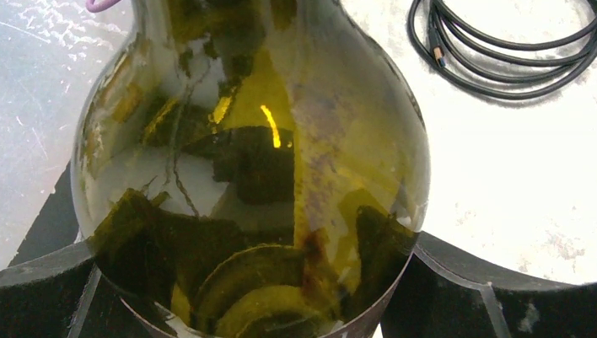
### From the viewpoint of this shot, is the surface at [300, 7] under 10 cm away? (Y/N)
Y.

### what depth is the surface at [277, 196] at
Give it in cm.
6.3 cm.

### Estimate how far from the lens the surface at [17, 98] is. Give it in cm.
35.2 cm.

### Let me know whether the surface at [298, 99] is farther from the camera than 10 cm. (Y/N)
N.

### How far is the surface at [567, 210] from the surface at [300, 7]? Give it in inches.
11.0 in.

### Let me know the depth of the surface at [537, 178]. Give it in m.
0.271 m.

